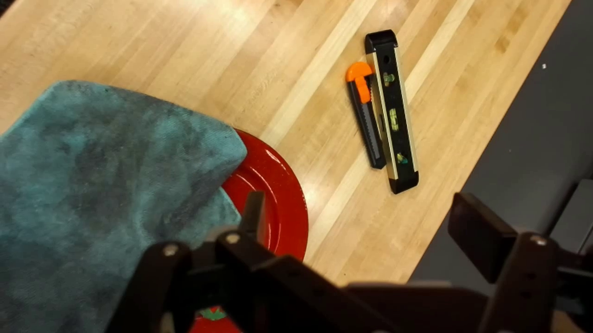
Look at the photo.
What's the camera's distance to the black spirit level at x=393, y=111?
18.4 in
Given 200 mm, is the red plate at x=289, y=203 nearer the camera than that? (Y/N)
N
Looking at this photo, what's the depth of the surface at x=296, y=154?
17.0 in
